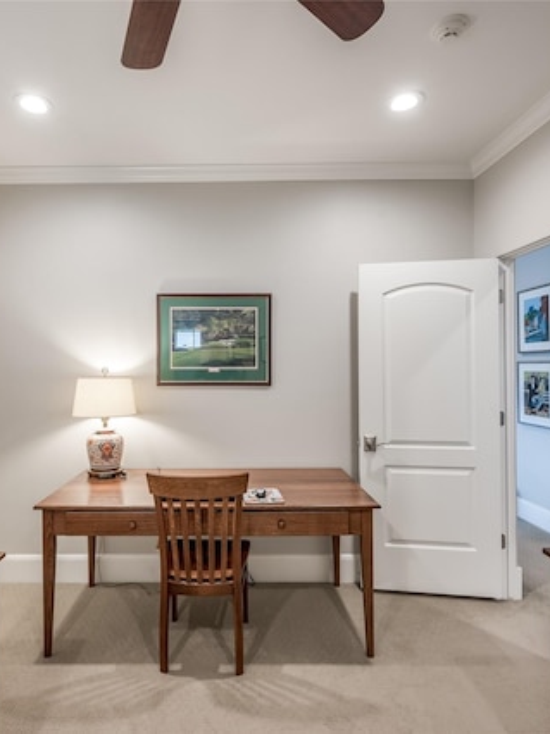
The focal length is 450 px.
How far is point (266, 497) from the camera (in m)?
2.31
